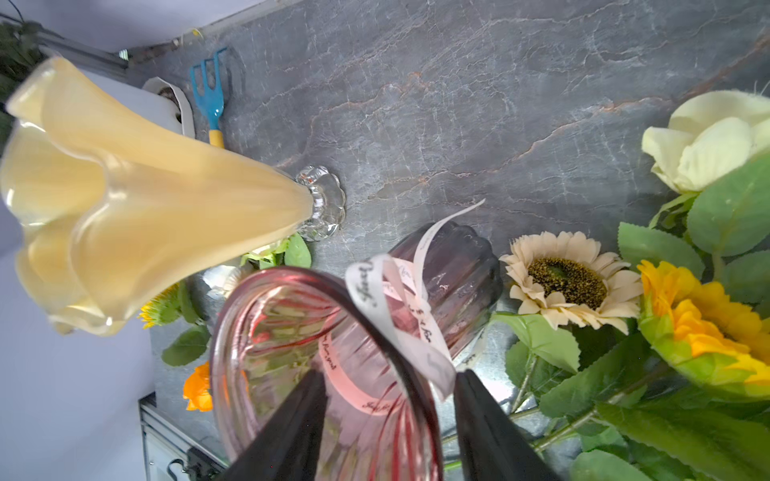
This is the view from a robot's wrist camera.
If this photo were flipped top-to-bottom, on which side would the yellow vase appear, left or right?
Left
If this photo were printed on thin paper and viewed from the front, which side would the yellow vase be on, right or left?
Left
